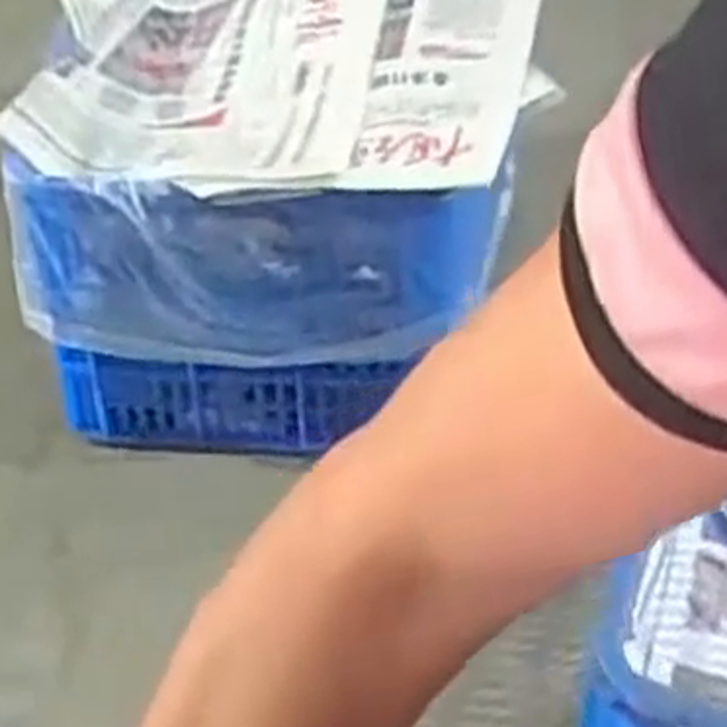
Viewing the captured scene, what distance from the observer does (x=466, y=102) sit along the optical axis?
38.40 inches

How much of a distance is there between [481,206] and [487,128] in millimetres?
59

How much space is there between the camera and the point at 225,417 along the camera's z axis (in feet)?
3.582

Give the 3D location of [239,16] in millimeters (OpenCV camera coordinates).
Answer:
(-105, -288, 1134)

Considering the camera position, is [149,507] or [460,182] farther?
[149,507]

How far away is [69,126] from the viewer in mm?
1000

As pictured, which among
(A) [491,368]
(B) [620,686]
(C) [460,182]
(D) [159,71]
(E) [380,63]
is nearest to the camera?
(A) [491,368]

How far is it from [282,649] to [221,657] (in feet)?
0.066

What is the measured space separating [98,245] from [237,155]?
14.0 centimetres

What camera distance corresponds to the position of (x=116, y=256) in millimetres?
953

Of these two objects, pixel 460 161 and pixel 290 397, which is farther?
pixel 290 397

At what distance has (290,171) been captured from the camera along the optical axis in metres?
0.978

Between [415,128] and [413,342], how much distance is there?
15.9 cm

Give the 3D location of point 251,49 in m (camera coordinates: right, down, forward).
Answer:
(-0.092, -0.252, 1.097)

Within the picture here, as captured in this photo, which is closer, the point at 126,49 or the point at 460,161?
the point at 460,161

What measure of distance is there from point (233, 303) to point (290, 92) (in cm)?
18.2

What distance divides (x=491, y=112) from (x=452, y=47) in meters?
0.057

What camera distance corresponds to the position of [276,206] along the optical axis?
91.5 cm

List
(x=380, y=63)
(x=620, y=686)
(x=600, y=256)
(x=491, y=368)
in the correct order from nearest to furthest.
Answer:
(x=600, y=256) → (x=491, y=368) → (x=620, y=686) → (x=380, y=63)

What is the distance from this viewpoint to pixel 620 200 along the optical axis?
0.301m

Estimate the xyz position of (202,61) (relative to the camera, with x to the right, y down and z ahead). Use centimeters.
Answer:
(-13.4, -24.7, 111.5)

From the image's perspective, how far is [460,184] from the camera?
91.8cm

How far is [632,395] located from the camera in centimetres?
31.2
